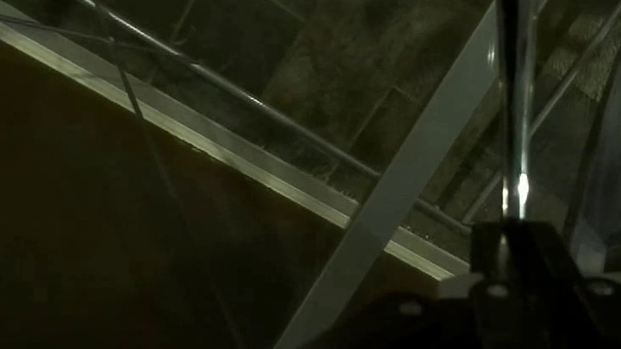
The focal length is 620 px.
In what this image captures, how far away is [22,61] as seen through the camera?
0.872 meters

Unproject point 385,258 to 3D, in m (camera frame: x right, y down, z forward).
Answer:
(0.029, 0.033, 0.240)

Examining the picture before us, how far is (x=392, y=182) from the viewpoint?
226 mm

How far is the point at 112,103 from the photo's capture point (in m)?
0.897

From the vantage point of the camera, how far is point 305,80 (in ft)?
3.106

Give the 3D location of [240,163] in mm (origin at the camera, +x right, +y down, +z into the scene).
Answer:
(-98, -15, 926)

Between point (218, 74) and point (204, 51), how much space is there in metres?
0.038

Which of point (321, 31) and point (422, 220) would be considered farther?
point (321, 31)

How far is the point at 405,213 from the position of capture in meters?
0.229

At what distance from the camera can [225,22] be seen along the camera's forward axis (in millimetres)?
938

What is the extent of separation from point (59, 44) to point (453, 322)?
0.915m

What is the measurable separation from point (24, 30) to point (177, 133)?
0.240 metres

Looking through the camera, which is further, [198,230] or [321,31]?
[321,31]

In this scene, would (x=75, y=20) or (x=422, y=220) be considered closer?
(x=422, y=220)

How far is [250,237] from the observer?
75.7 centimetres

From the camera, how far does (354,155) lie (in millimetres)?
969

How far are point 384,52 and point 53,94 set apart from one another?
0.438 metres
